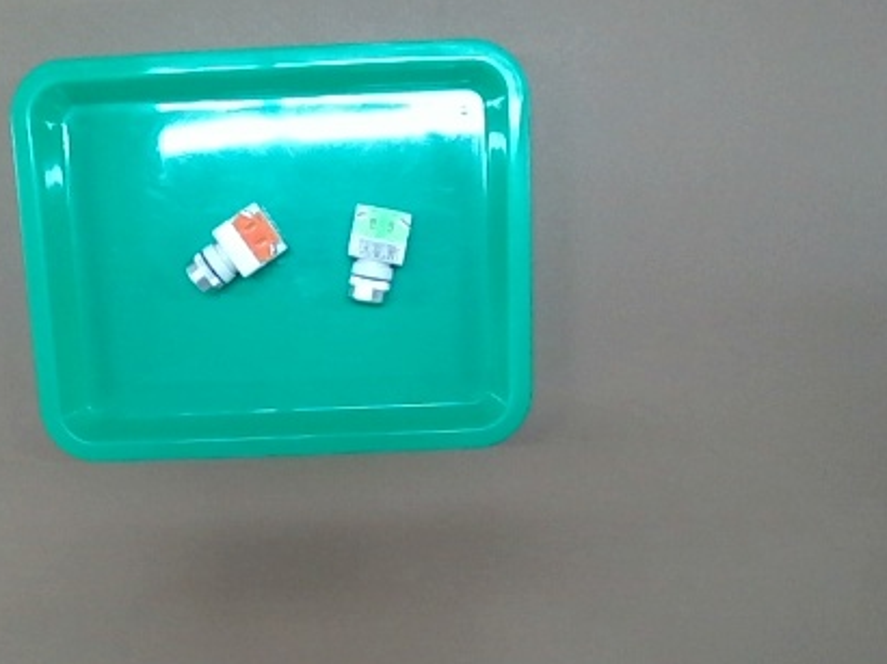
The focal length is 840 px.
* **lens-to-green tray distance:** 56.2 centimeters
* **the green tray width across:** 32.9 centimeters
